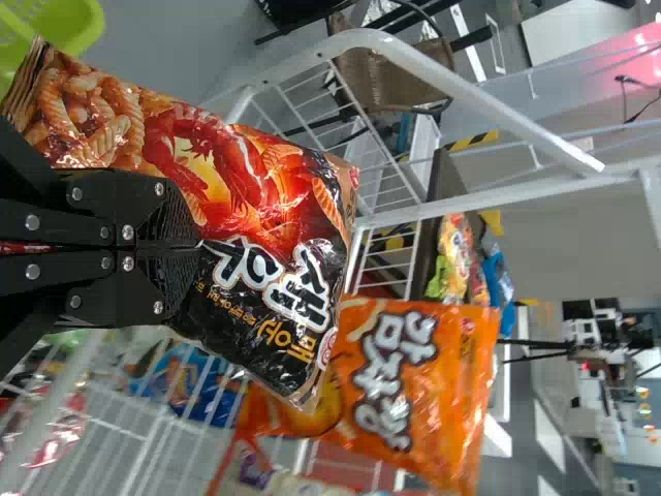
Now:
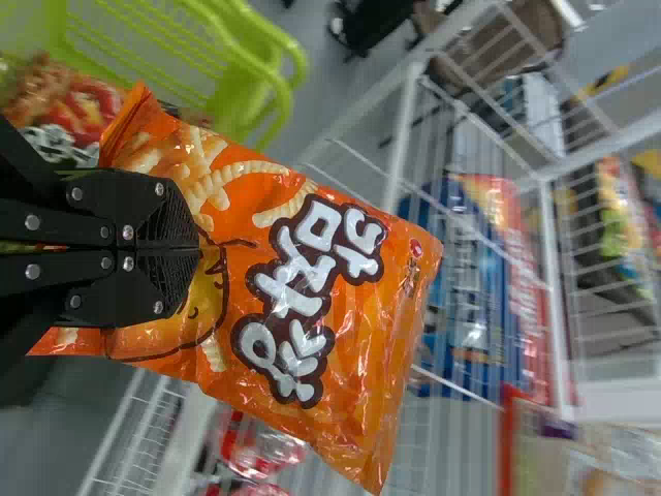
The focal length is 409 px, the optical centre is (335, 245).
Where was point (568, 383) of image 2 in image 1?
hidden
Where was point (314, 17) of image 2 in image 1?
out of view
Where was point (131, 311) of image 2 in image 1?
on the gripper
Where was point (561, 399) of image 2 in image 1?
hidden
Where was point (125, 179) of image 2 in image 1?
on the gripper
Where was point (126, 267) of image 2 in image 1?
on the gripper
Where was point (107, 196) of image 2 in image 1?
on the gripper
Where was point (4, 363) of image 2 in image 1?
on the gripper
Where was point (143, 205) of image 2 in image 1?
on the gripper
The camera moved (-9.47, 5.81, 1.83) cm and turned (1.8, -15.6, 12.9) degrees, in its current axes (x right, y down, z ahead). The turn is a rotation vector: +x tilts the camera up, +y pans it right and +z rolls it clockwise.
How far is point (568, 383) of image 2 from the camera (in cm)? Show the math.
Same point in image 1: hidden, so can't triangulate
Depth by eye ≈ 41.3 cm
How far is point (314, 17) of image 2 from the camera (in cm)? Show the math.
Same point in image 1: out of view, so can't triangulate
Depth by eye ≈ 193.7 cm
